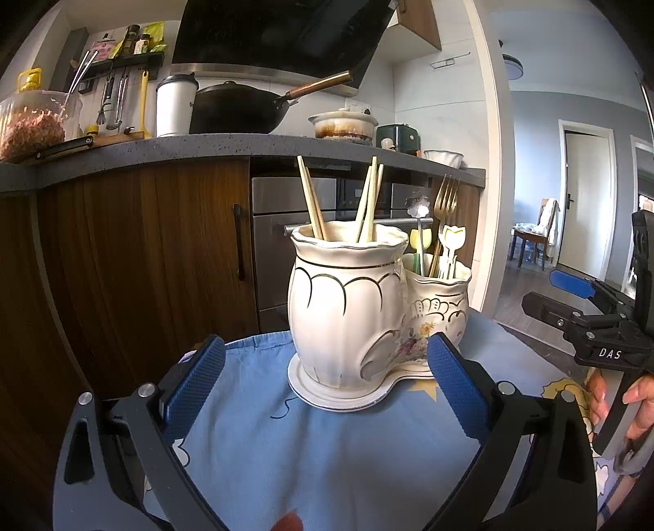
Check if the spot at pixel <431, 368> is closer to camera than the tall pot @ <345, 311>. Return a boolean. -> true
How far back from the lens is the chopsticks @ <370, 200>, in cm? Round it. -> 21cm
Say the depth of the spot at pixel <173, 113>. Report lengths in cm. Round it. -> 33cm
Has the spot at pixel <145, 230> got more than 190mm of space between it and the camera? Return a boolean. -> true
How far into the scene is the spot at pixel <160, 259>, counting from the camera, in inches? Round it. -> 16in
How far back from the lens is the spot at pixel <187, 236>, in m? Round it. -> 0.42m
